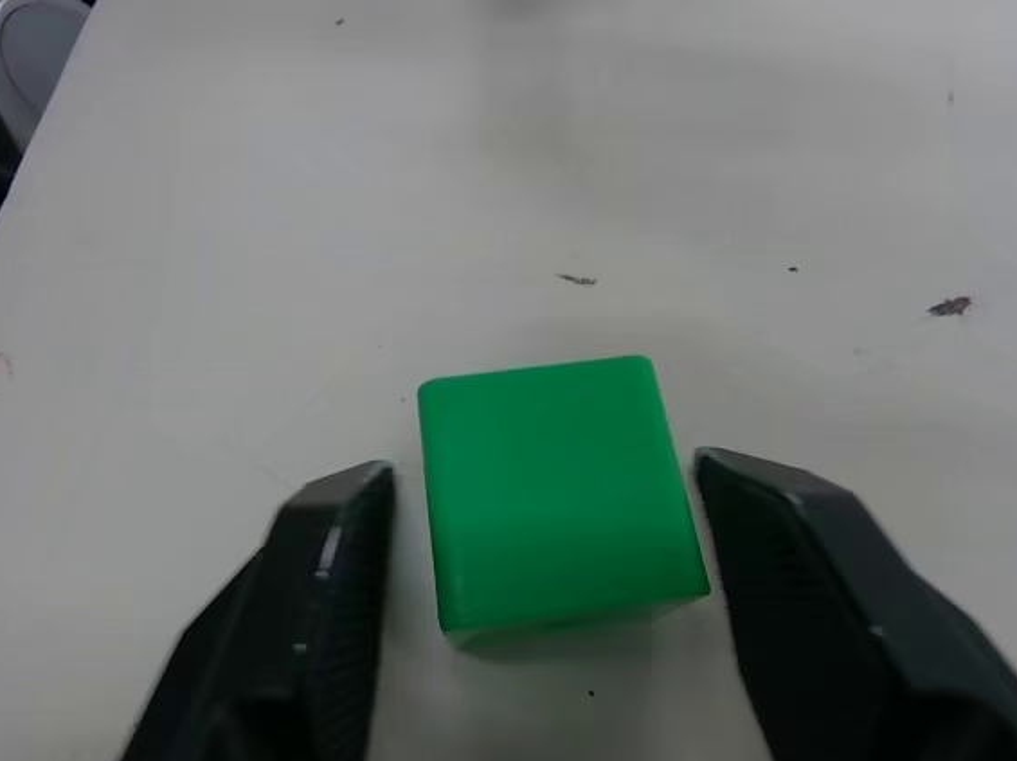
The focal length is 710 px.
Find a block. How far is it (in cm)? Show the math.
Pixel: (553, 490)
Edge pixels: (430, 523), (685, 493)
Size in pixels = sqrt((685 - 430)^2 + (523 - 493)^2) = 257 px
Physical size: about 3.0 cm
Distance from the camera = focal length * physical size / size in pixels = 710 * 3.0 / 257 = 8.3 cm
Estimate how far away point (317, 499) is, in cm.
8.8
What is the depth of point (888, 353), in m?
0.112
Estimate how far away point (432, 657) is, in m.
0.093
